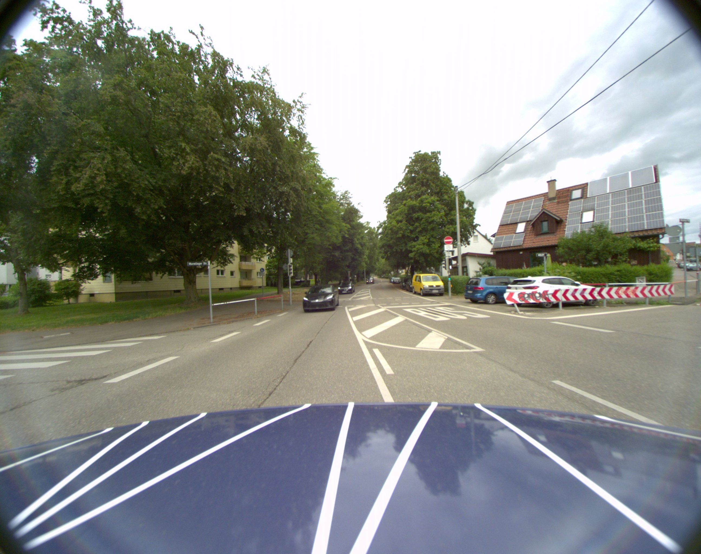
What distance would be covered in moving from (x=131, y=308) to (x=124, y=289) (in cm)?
644

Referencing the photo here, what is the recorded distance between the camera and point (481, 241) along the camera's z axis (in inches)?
1987

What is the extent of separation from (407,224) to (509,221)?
11403mm

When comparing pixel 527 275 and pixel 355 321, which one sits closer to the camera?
pixel 355 321

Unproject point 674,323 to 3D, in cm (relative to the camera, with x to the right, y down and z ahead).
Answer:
(996, 134, 761)

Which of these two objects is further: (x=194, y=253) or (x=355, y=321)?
(x=194, y=253)

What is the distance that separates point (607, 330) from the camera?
7079 millimetres

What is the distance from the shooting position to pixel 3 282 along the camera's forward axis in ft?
173

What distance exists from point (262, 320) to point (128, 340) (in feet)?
16.8

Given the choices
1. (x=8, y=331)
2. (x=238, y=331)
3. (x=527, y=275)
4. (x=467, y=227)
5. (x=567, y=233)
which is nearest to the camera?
(x=238, y=331)

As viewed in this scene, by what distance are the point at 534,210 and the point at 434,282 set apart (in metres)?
12.5

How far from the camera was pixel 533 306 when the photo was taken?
11.6 metres

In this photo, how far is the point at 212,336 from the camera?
9130 mm

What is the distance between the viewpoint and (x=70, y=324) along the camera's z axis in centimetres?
1277

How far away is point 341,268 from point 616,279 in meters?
31.8

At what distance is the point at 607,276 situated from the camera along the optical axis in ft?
51.5

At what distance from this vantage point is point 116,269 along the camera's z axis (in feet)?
53.7

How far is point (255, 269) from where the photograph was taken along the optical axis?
42250 millimetres

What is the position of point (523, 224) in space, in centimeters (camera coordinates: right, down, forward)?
(1625, -528, 2336)

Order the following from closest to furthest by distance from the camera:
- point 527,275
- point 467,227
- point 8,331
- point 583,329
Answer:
point 583,329, point 8,331, point 527,275, point 467,227

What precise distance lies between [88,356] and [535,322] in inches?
566

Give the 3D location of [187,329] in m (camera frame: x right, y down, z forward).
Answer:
(-7.46, 2.23, 11.16)
